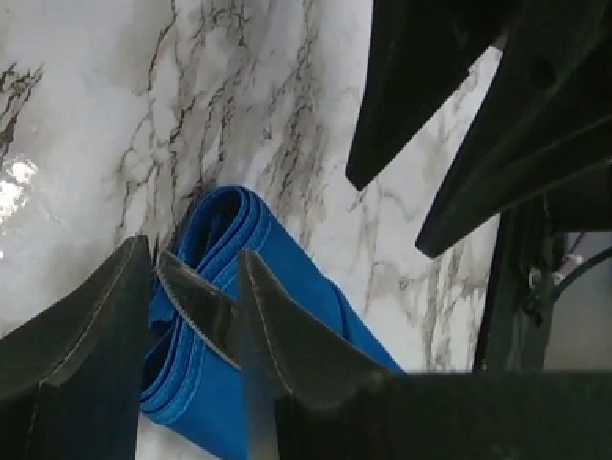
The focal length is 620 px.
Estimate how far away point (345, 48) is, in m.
0.343
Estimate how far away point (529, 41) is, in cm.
16.9
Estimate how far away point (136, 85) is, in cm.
22.9
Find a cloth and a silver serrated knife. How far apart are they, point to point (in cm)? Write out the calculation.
Cloth: pixel (191, 394), depth ≈ 21.3 cm
Silver serrated knife: pixel (208, 311), depth ≈ 22.3 cm
Offset across the image ≈ 2.7 cm
Depth offset = 22.3 − 21.3 = 1.0 cm
Distance = √(offset across the image² + depth offset²) = √(2.7² + 1.0²) = 2.9 cm
